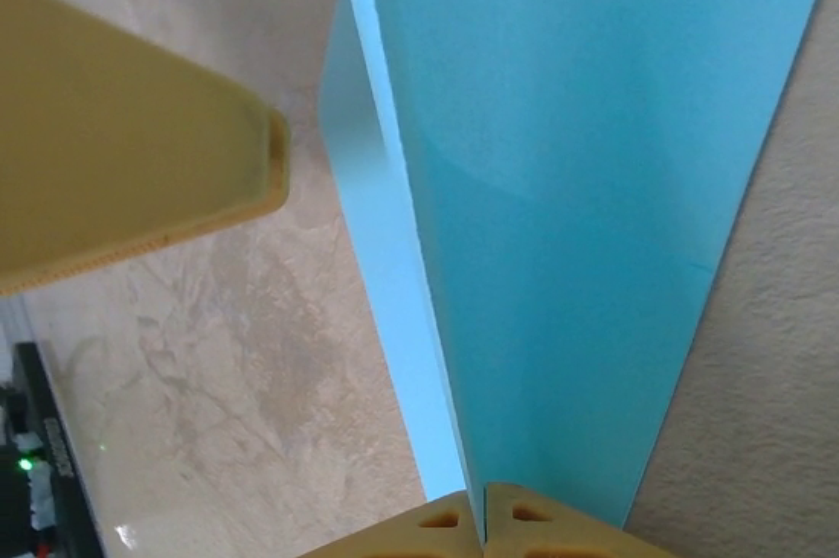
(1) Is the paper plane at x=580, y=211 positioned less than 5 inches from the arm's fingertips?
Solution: Yes.
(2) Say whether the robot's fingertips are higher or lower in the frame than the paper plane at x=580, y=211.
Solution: Lower.
